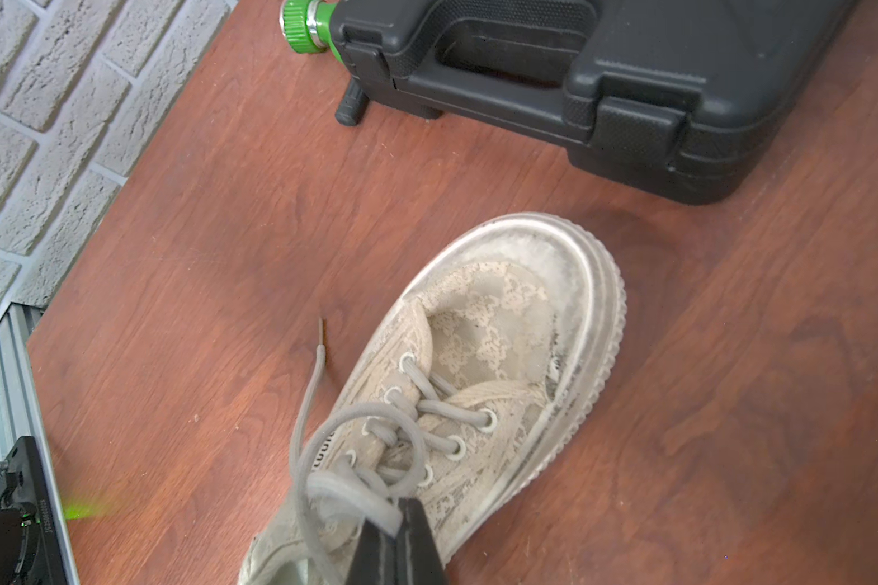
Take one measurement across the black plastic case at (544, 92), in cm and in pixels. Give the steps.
Actual size ~ 21.6 cm
Endpoints: (365, 92), (798, 92)
Apparent size = 798 - 365 = 433 px
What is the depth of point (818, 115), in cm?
15.7
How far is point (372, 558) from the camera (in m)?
0.073
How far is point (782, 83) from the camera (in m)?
0.118
